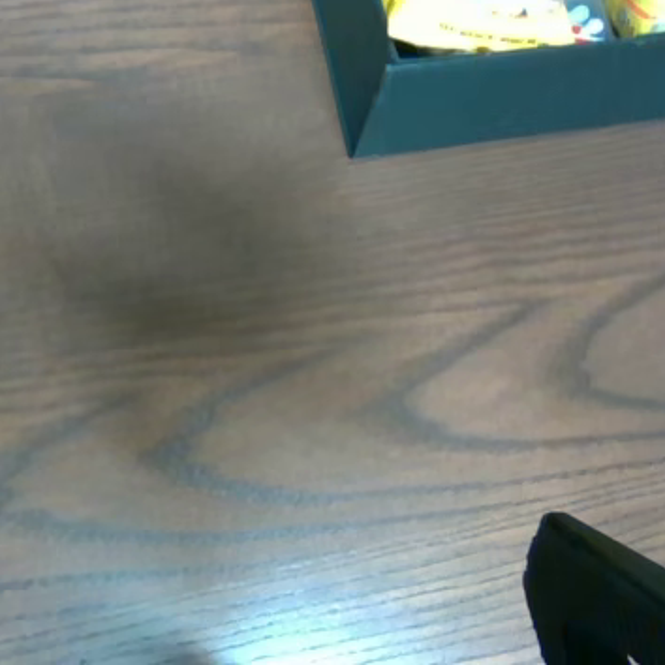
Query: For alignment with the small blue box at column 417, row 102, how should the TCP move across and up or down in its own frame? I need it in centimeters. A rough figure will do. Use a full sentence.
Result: Aligning the claw with the small blue box at column 417, row 102 in the gripper's own frame takes 8 cm right and 4 cm up.
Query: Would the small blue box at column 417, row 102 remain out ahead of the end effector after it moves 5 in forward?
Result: yes
